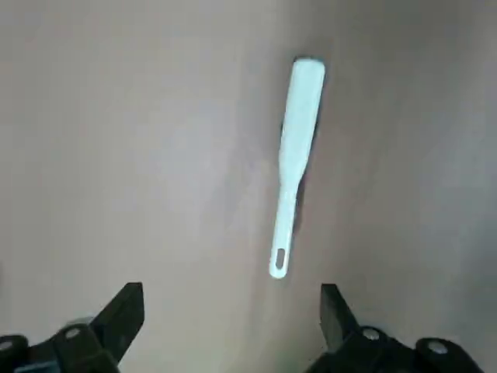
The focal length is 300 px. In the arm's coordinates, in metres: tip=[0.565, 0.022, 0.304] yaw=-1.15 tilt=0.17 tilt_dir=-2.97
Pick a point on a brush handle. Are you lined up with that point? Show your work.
Brush handle: at (285, 215)
Spot straight below the gripper: (256, 165)
Error right in the image ≈ 0.041 m
Error up in the image ≈ -0.058 m
Image right, in the arm's axes = (cos(yaw), sin(yaw)) = (cos(-1.15), sin(-1.15)) = (0.408, -0.913)
Image up, in the arm's axes = (-sin(yaw), cos(yaw)) = (0.913, 0.408)
Move = error right · image right + error up · image up = 0.041 · (0.408, -0.913) + (-0.058) · (0.913, 0.408) = (-0.036, -0.061) m
New position = tip + move = (0.565, 0.022) + (-0.036, -0.061) = (0.529, -0.039) m
Distance to move = √((-0.036)² + (-0.061)²) = 0.071 m
Lined up (within 0.02 m)? 0.071 ≥ 0.02, so no
